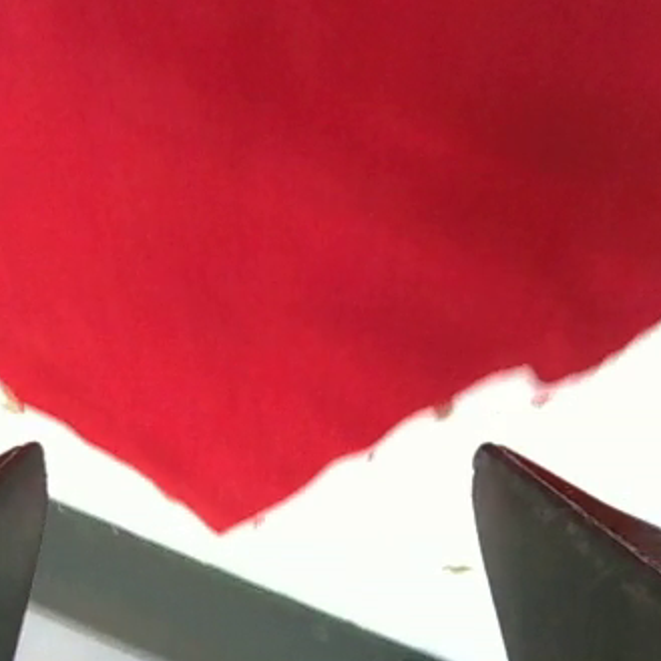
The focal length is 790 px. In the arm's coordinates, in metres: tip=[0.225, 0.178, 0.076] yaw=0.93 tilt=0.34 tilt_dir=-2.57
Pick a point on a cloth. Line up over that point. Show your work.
Cloth: pixel (264, 157)
Where the gripper would land: (347, 252)
Error right in the image ~ -0.022 m
Error up in the image ~ 0.022 m
Image right, in the arm's axes = (cos(yaw), sin(yaw)) = (cos(0.93), sin(0.93)) = (0.598, 0.802)
Image up, in the arm's axes = (-sin(yaw), cos(yaw)) = (-0.802, 0.598)
Move = error right * image right + error up * image up = -0.022 * (0.598, 0.802) + 0.022 * (-0.802, 0.598) = (-0.031, -0.004) m
Goal = tip + move = (0.225, 0.178) + (-0.031, -0.004) = (0.194, 0.174) m
Distance to move = sqrt((-0.031)**2 + (-0.004)**2) = 0.031 m
Lined up before moving (within 0.02 m)? 0.031 >= 0.02, so no
